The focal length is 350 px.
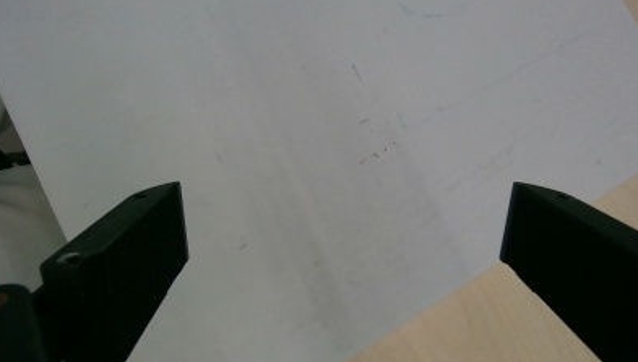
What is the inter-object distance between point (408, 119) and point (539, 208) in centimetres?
20.3

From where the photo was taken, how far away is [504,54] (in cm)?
30.2

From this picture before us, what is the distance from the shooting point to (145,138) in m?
0.25

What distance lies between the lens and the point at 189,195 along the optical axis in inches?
9.70

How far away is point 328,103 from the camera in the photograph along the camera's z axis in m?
0.27

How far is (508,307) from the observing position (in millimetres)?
269

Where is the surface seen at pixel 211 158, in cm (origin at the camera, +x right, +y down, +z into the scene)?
(-7.7, -1.6, 25.2)

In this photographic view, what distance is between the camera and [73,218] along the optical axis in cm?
23.3

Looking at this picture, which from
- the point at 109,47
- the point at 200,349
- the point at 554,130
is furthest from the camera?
the point at 554,130

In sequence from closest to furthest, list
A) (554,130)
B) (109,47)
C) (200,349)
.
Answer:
(200,349), (109,47), (554,130)

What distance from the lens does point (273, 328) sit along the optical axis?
0.24 metres

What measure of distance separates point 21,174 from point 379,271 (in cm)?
37.9

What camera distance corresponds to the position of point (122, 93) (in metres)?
0.25

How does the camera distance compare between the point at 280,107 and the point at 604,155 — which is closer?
the point at 280,107

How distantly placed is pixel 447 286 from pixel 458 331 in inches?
1.31

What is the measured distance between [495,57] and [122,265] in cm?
32.3

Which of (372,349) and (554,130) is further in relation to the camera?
(554,130)

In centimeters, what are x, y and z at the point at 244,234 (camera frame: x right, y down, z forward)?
(-5.3, 3.8, 24.8)

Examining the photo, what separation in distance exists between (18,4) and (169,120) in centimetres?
13.9

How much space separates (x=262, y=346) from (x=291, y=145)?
5.58 inches

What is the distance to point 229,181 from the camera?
0.826ft

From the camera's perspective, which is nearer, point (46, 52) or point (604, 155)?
point (46, 52)

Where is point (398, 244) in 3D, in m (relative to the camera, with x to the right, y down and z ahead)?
(0.059, 0.047, 0.263)
